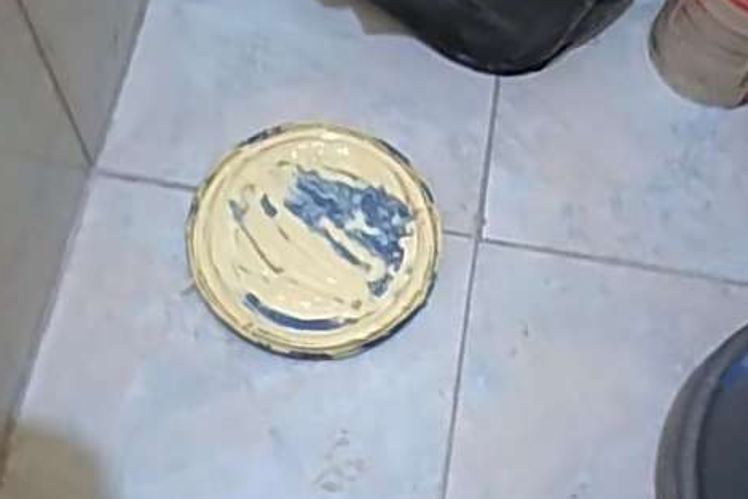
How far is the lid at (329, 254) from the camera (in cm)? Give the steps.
Opposite edges: (185, 239), (441, 239)
Physical size ≈ 18.6 cm
Size in pixels = 441 − 185 = 256 px
Focal length ≈ 940 px
Distance from the camera = focal length × physical size / size in pixels = 940 × 18.6 / 256 = 68.3 cm
